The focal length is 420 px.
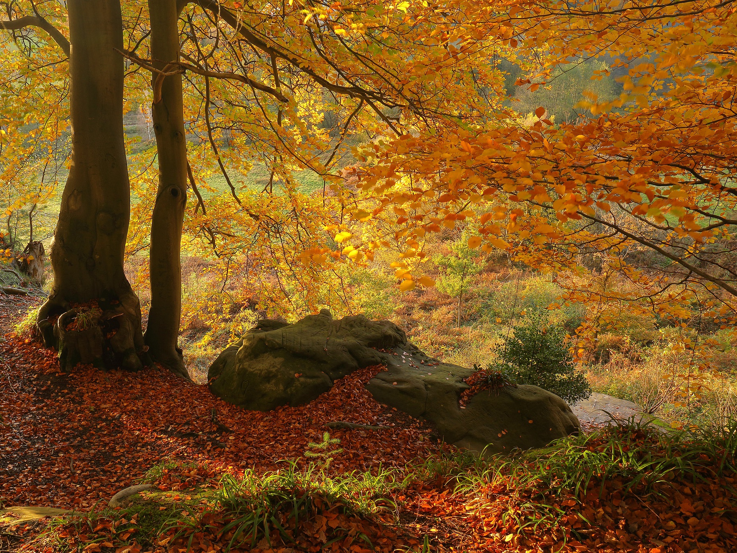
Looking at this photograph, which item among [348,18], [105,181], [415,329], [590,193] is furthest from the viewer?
[415,329]

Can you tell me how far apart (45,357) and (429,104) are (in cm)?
506

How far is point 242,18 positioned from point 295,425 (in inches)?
159

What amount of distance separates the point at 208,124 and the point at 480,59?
2.97 m

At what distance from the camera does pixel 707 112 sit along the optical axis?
98.4 inches

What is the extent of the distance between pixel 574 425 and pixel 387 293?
8.67 m

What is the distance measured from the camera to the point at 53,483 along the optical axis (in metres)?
3.08

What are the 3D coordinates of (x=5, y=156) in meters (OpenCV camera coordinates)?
(-4.40, -1.45, 4.96)

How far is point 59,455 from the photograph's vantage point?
3.43 metres

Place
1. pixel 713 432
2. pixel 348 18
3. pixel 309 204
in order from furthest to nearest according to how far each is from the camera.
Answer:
pixel 309 204
pixel 348 18
pixel 713 432

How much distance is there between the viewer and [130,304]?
492 centimetres

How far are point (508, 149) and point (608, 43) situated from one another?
1.93m

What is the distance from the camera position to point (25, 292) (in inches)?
345

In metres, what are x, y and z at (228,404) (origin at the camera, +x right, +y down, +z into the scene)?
(-1.54, 1.40, 4.60)

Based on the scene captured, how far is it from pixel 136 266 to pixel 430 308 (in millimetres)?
11086

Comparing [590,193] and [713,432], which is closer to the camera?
[590,193]

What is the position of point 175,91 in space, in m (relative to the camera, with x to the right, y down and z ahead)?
(-2.25, -2.16, 4.86)

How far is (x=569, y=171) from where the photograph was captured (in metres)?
1.88

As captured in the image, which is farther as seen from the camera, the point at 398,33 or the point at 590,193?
the point at 398,33

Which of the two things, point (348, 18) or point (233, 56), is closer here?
point (348, 18)

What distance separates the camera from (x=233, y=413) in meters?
4.42

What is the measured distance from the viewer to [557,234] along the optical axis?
9.49 feet

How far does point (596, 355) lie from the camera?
39.1 ft
